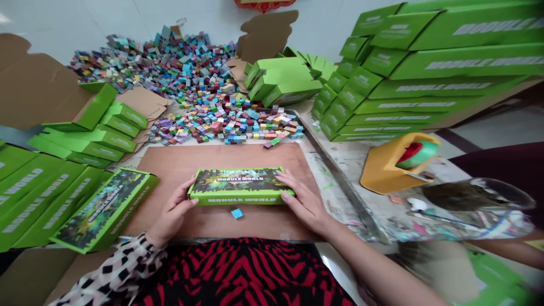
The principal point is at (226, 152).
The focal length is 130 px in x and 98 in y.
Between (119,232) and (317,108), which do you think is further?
(317,108)

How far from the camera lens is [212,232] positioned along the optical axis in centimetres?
29.8

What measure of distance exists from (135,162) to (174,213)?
0.323 meters

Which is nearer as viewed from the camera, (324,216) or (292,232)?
(324,216)

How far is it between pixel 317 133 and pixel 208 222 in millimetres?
507

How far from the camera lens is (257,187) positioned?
27.8 centimetres

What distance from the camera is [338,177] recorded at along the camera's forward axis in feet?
1.121

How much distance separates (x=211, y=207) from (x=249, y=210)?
0.091 meters

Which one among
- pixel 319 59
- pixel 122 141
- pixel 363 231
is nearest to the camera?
pixel 363 231

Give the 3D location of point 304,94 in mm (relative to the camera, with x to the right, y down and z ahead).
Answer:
(306, -302, 520)

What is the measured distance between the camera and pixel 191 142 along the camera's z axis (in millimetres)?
498

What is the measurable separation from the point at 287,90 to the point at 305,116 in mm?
161

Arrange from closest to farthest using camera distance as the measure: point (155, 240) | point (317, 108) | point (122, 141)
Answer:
point (155, 240), point (122, 141), point (317, 108)

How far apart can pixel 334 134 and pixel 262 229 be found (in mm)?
421

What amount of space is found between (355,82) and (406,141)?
0.230 m

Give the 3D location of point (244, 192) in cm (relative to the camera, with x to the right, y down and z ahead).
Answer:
(3.5, 10.6, 27.0)

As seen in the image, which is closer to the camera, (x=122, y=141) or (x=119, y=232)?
(x=119, y=232)

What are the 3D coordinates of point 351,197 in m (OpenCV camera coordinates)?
(0.293, 0.138, 0.311)

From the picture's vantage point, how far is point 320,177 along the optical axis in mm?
370

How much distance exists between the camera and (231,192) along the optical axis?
0.272m

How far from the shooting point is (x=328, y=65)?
578 mm

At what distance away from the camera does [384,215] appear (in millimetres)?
299

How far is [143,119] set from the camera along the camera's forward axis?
0.499 metres
